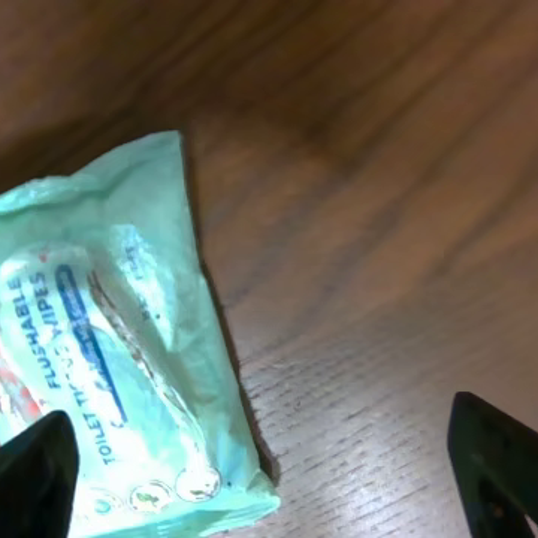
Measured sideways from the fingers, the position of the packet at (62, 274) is 4.6 cm left.
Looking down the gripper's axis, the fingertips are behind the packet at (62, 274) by 3.6 cm.
